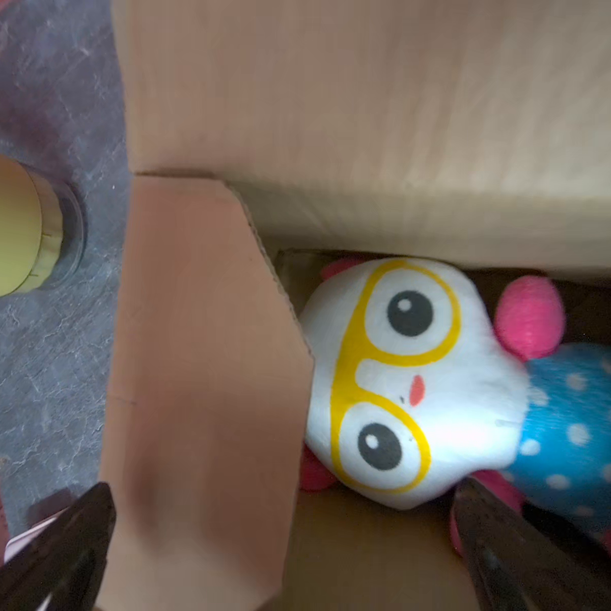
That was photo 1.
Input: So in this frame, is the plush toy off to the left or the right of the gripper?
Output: right
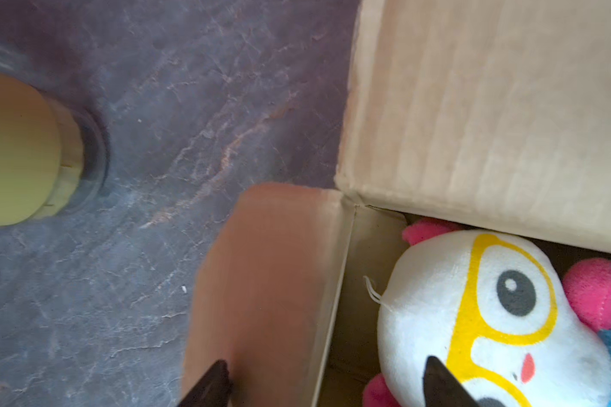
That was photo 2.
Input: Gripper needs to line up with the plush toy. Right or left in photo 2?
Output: right
